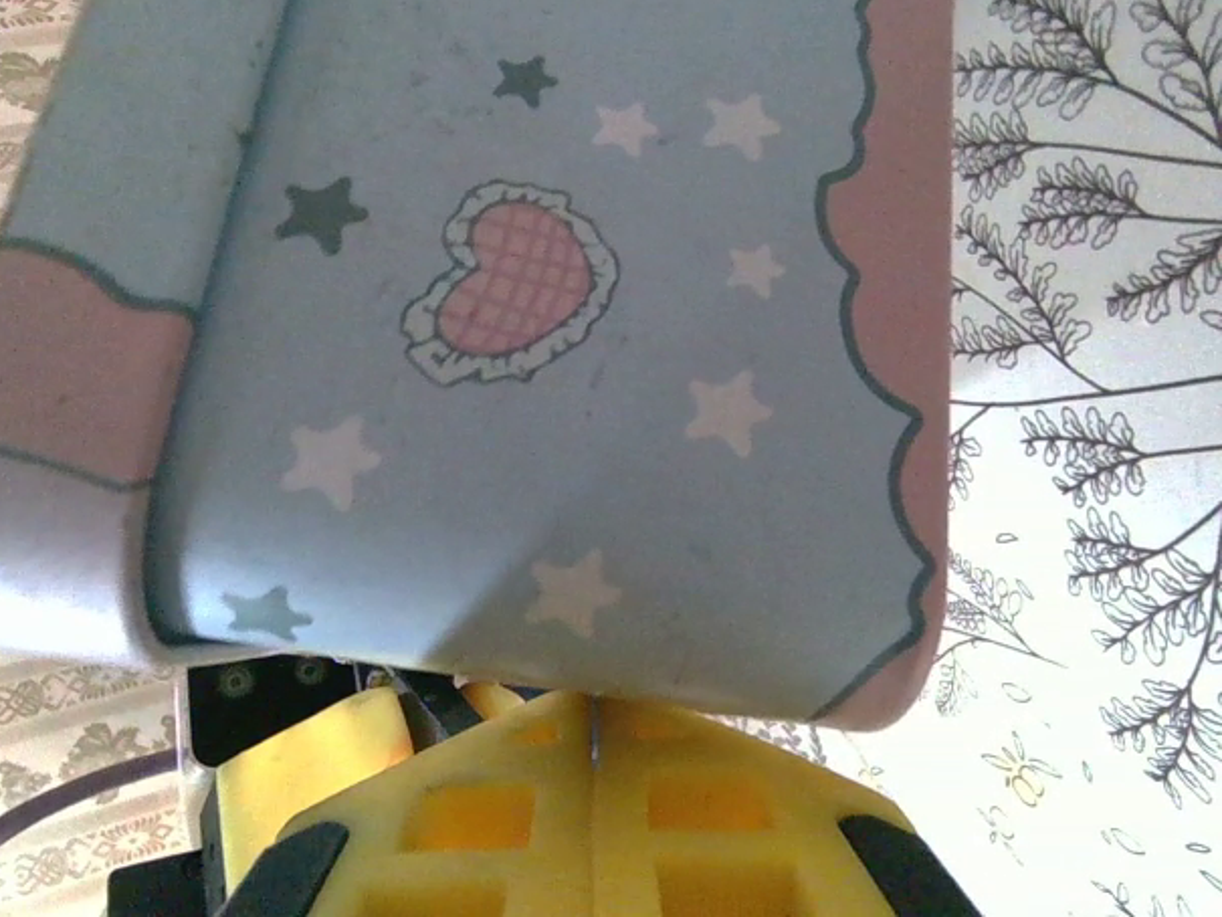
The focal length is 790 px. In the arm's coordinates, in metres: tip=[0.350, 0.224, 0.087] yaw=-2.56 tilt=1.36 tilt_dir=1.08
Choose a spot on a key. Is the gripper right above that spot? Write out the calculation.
Key: pixel (594, 724)
Spot straight below the gripper: (1109, 588)
Error right in the image ≈ 0.004 m
Error up in the image ≈ 0.014 m (measured in the arm's xy plane; from this camera angle, the point appears below the landing spot)
Image right, in the arm's axes = (cos(yaw), sin(yaw)) = (cos(-2.56), sin(-2.56)) = (-0.836, -0.549)
Image up, in the arm's axes = (-sin(yaw), cos(yaw)) = (0.549, -0.836)
Move = error right · image right + error up · image up = 0.004 · (-0.836, -0.549) + 0.014 · (0.549, -0.836) = (0.004, -0.014) m
New position = tip + move = (0.350, 0.224) + (0.004, -0.014) = (0.354, 0.210) m
Length of the move = √(0.004² + (-0.014)²) = 0.015 m
Lined up (within 0.02 m)? 0.015 < 0.02, so yes
